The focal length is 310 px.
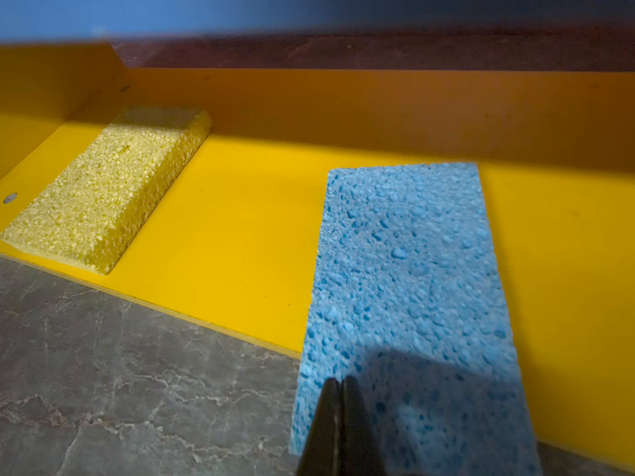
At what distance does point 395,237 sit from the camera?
13.4 centimetres

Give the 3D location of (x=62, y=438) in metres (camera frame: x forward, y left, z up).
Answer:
(0.149, 0.115, -0.085)

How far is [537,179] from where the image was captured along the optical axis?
14.7 cm

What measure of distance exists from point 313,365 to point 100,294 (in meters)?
0.147

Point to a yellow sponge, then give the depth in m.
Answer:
(106, 187), 0.194 m

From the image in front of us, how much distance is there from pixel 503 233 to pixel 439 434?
8.6cm

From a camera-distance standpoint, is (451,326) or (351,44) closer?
(451,326)

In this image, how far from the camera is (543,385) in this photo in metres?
0.106

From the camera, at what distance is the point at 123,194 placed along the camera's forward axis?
0.187 m

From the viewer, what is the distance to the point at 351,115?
0.205 meters

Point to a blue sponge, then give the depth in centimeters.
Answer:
(410,287), 12.0 centimeters

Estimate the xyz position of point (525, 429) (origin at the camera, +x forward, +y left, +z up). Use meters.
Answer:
(0.090, -0.062, -0.053)

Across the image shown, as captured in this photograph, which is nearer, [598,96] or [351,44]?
[598,96]

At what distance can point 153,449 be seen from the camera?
0.138 m

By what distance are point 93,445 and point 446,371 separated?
6.07 inches

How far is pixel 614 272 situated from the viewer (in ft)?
0.390

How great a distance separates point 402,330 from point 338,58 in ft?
0.812

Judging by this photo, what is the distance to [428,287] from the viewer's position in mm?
119
